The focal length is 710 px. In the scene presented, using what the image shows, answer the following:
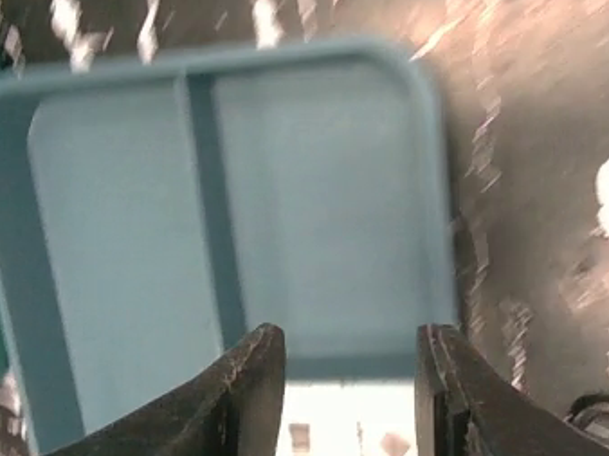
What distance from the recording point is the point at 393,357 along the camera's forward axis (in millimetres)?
247

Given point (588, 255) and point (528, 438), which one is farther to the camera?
point (588, 255)

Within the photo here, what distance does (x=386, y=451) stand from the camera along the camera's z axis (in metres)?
0.25

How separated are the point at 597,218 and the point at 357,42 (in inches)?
3.75

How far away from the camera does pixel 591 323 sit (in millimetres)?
228

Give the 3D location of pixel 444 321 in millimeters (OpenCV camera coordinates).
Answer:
(44, 29, 219)

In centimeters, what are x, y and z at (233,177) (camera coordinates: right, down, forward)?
(-2.4, -1.7, 25.0)

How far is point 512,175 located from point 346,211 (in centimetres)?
5.7

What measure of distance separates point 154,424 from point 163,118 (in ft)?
0.58

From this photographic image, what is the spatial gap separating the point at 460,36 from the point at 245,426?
0.536ft

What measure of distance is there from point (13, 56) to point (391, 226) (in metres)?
0.15

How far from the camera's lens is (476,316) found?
23.8 cm

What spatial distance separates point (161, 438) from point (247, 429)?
17 millimetres

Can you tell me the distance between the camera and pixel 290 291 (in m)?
0.25

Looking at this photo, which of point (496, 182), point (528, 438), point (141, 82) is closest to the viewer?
point (528, 438)

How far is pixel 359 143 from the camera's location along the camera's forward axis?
0.776 ft

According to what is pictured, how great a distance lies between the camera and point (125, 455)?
0.08 metres

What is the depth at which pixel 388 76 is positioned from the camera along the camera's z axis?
230 millimetres

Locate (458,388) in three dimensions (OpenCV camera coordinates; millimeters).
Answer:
(22, 23, 100)

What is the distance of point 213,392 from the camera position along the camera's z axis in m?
0.10

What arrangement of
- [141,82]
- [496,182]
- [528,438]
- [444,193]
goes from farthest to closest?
[141,82]
[496,182]
[444,193]
[528,438]

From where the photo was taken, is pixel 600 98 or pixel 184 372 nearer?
pixel 600 98
